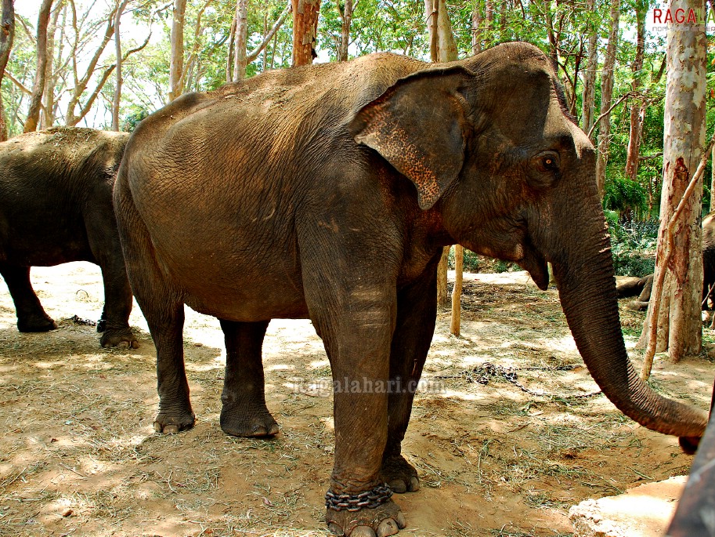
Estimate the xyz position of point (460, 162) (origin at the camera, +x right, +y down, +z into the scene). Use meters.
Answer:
(0.52, -0.53, 3.40)

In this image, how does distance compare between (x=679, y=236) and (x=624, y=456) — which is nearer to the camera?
(x=624, y=456)

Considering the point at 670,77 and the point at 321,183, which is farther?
the point at 670,77

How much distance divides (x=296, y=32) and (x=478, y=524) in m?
5.55

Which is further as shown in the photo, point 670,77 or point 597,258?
point 670,77

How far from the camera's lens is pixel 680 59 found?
23.5ft

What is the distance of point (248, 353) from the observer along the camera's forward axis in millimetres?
5157

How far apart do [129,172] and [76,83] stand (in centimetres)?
2115

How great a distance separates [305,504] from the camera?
3982mm

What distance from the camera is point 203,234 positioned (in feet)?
13.7

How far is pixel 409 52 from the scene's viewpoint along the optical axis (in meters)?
22.5

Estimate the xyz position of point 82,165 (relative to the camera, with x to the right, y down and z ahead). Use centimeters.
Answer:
(-309, -116, 759)

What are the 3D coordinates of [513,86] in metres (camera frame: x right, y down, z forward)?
(0.80, -0.93, 3.44)

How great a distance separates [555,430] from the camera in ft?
17.6

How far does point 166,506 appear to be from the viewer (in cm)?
396

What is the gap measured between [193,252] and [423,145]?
1.71 m

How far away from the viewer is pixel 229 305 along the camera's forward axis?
4.34 meters

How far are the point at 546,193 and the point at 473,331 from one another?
5.78 meters

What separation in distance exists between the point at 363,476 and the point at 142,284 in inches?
94.3

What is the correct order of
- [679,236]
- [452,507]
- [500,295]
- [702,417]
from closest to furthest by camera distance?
[702,417] < [452,507] < [679,236] < [500,295]

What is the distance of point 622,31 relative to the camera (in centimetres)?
2221

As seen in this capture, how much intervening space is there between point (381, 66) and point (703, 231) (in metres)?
7.95

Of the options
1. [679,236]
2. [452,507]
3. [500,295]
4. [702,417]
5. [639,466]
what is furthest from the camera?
[500,295]
